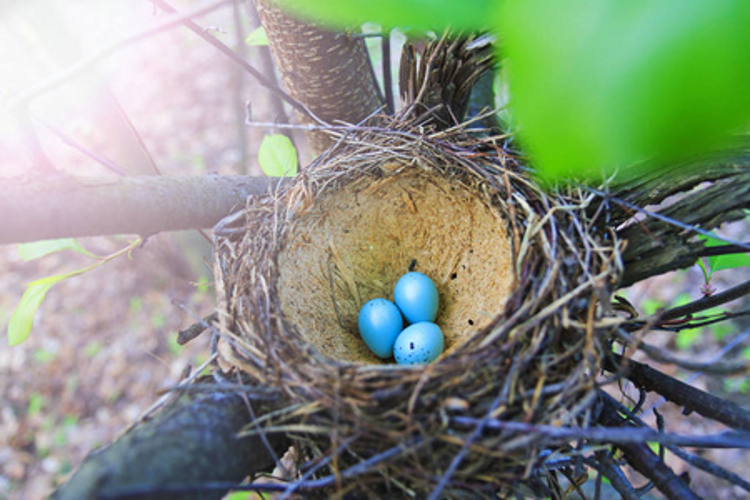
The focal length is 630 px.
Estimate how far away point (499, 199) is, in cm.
26.2
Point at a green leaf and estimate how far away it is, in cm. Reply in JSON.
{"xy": [32, 305], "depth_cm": 25.4}
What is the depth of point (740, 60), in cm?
9.6
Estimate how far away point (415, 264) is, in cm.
33.1
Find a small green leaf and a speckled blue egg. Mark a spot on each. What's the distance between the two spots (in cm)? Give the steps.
Small green leaf: pixel (50, 249), depth ≈ 26.2 cm
Speckled blue egg: pixel (380, 325), depth ≈ 30.2 cm
Offset across the image ≈ 14.2 cm
Depth offset = 30.2 − 26.2 = 4.0 cm
Distance = √(offset across the image² + depth offset²) = √(14.2² + 4.0²) = 14.8 cm
